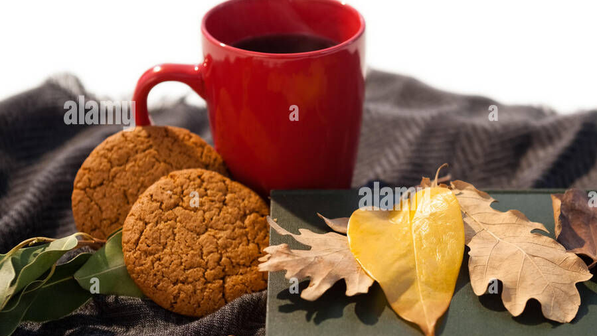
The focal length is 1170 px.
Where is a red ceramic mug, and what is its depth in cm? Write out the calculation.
Position in the image: (277, 89)
Edges: (206, 14), (351, 180)
Size in the image = √((351 - 206)² + (180 - 14)²) = 220 px
Real size ≈ 11.8 cm
Depth = focal length · real size / size in the image = 1170 · 11.8 / 220 = 62.8 cm
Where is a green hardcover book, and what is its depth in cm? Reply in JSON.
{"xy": [483, 331], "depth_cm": 53.4}
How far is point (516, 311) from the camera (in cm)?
53.8
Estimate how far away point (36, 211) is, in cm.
66.8
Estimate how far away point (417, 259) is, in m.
0.553
